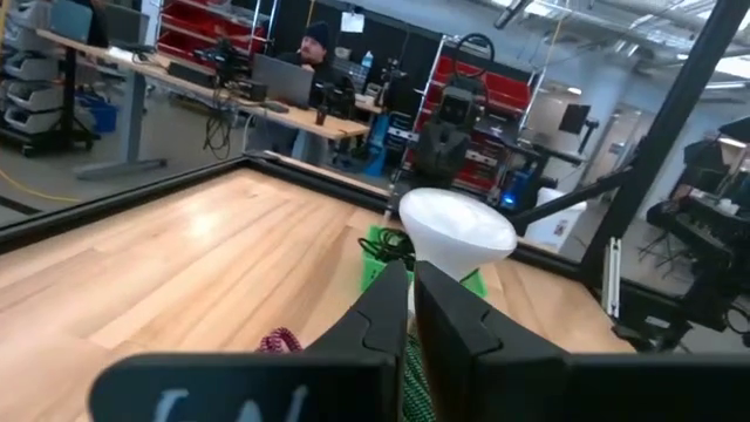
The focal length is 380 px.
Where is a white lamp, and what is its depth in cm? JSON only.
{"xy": [462, 235], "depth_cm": 26.3}
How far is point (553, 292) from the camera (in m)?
0.665
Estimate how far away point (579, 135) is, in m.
4.099
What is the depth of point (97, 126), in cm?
288.1
